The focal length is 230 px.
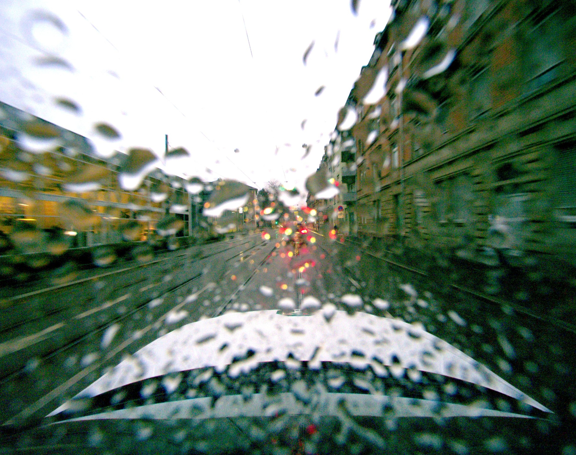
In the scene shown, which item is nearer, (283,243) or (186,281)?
(186,281)

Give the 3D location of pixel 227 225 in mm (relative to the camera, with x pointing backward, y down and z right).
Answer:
(-44337, -430, -11804)

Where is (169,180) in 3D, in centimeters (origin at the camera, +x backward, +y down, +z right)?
(-2394, -490, -1253)

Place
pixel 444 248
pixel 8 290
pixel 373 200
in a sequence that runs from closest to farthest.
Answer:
pixel 8 290
pixel 444 248
pixel 373 200

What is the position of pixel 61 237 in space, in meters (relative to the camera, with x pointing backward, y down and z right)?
(-13.78, 0.58, -13.60)

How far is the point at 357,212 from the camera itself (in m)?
24.3

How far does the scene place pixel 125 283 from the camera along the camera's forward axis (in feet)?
21.1

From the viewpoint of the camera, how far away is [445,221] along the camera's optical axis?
10.4 meters

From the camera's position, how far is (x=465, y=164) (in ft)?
28.7

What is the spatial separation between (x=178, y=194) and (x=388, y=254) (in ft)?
87.4

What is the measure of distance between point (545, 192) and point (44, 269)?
15.4 m

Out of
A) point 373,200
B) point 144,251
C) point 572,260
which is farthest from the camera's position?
point 373,200

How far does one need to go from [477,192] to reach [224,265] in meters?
9.75

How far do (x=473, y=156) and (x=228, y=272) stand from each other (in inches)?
384

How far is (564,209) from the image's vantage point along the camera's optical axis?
5896mm

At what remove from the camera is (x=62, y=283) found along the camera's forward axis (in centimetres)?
667

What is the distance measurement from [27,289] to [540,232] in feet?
49.1

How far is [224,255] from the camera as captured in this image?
38.0 ft

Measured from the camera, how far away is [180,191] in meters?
26.4

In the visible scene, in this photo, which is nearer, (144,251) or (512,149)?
(512,149)

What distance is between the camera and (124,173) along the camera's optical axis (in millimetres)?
18833

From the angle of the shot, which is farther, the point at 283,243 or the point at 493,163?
the point at 283,243

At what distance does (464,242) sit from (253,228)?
70.2 m
